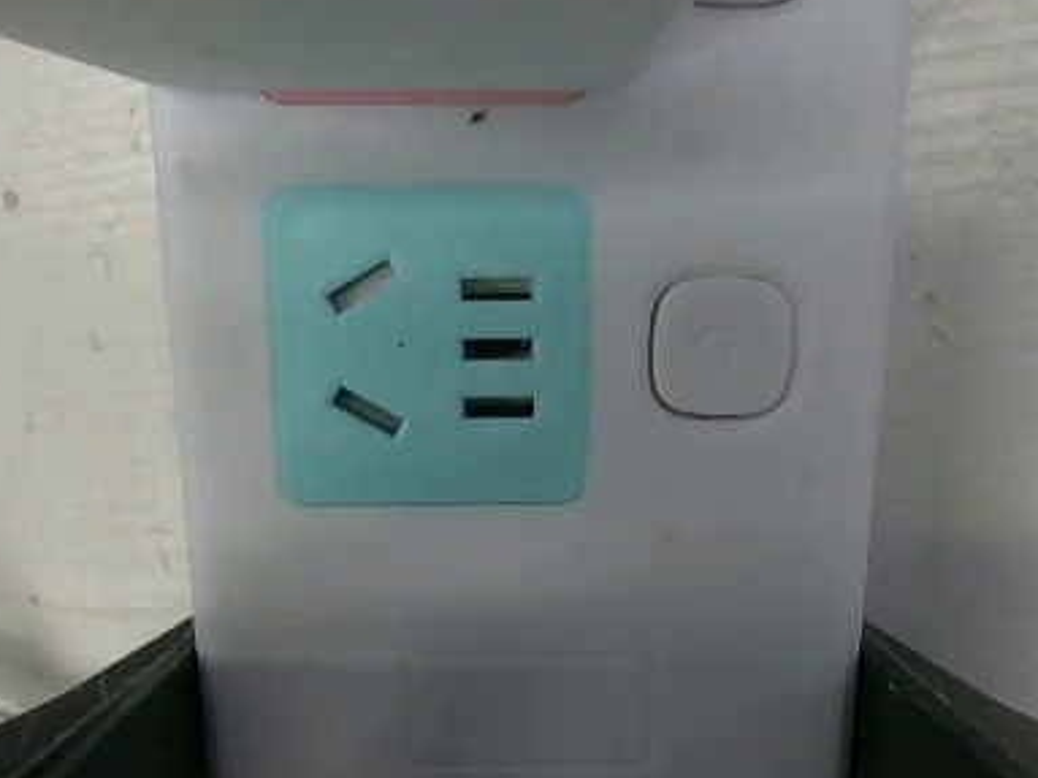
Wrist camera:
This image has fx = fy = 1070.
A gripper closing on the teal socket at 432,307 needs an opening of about 3.4 centimetres.
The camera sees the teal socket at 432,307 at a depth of 11.3 centimetres.
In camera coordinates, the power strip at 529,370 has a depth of 11.5 centimetres.
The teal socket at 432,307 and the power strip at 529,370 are 1.2 centimetres apart.
